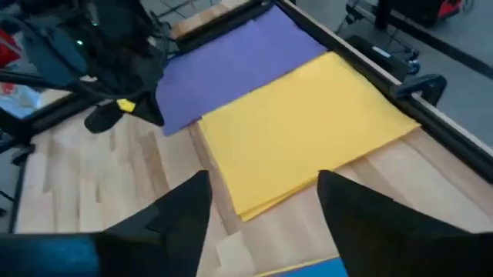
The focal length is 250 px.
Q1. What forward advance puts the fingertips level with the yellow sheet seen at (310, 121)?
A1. 32.7 cm

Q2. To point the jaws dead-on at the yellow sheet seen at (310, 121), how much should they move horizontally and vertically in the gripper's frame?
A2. right by 10.2 cm and down by 7.0 cm

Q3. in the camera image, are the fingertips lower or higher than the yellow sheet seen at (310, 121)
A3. lower

